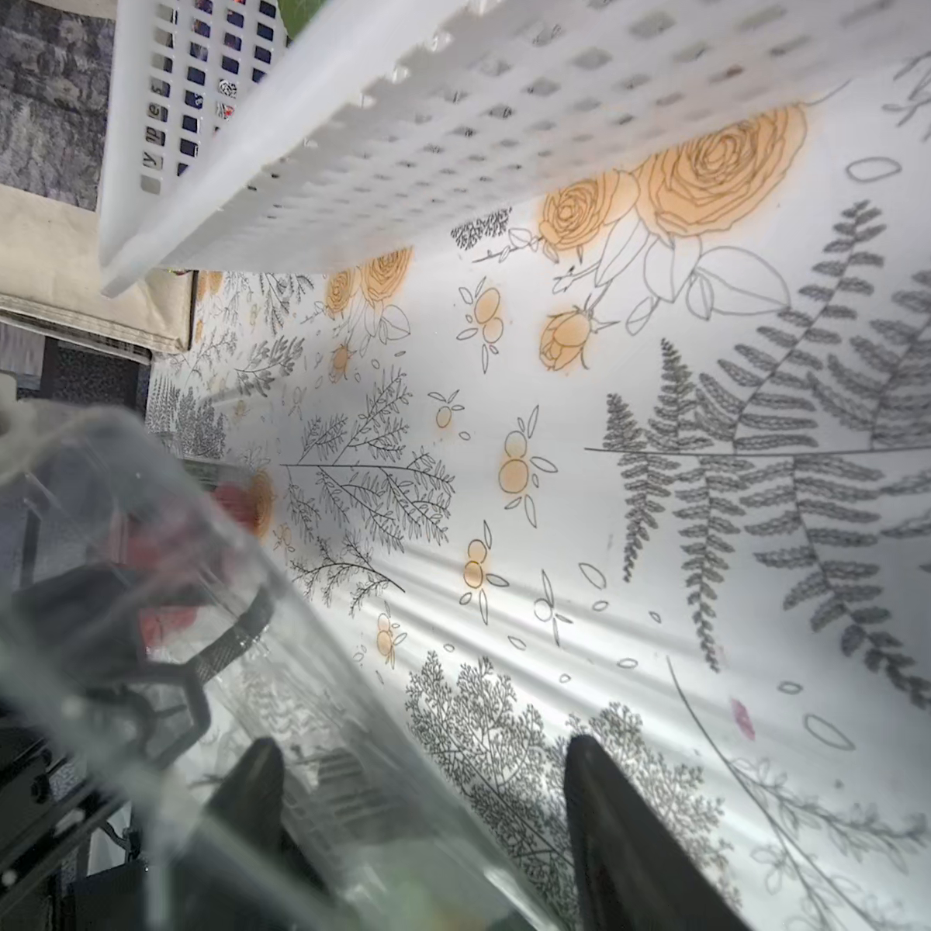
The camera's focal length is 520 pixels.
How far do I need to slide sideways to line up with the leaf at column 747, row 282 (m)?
right 0.079m
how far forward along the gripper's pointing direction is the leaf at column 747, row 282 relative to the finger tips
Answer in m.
0.069m
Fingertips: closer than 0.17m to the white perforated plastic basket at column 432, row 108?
yes
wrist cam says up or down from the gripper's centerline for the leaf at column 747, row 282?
up
